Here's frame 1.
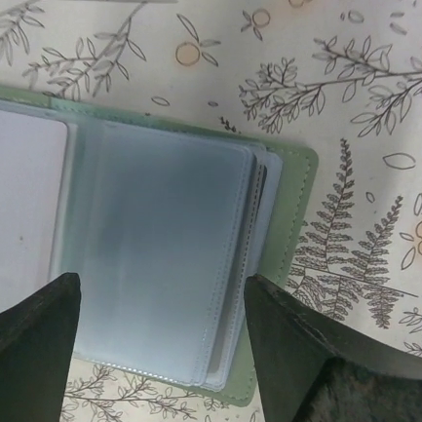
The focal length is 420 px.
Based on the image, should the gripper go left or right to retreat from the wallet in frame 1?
right
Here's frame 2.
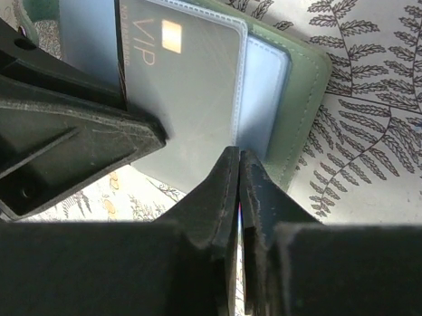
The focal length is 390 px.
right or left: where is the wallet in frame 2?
right
